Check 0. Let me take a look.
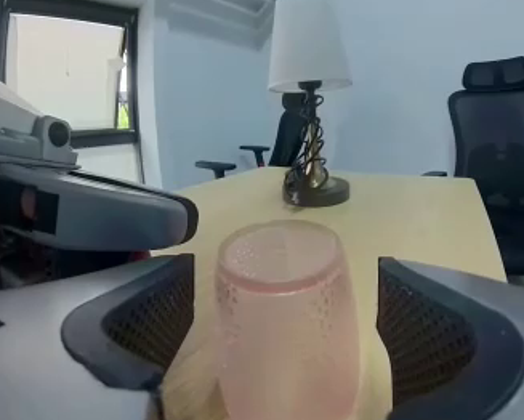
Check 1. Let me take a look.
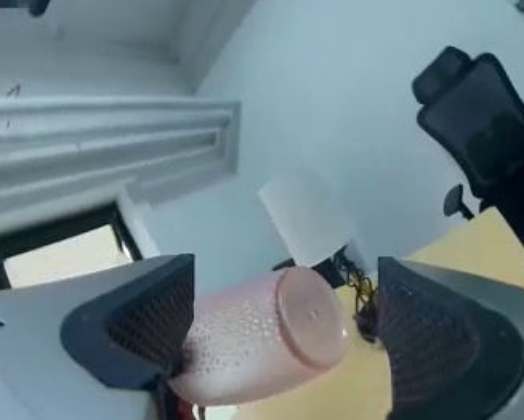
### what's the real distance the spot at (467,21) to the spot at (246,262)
215.9 centimeters or so.

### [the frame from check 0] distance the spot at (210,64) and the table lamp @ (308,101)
I'd say 147.0 centimeters.

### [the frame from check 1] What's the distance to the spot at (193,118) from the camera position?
The camera is 173.5 centimeters from the spot at (193,118).

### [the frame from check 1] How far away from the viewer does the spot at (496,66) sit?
Depth: 69.8 centimeters.

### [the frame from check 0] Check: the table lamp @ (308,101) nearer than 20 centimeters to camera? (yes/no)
no

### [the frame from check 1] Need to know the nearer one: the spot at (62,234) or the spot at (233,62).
The spot at (62,234) is the nearer one.

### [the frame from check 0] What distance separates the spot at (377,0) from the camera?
Its depth is about 107.2 centimeters.

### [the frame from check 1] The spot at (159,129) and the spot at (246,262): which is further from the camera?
the spot at (246,262)

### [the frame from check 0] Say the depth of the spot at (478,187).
Close to 91.8 centimeters.

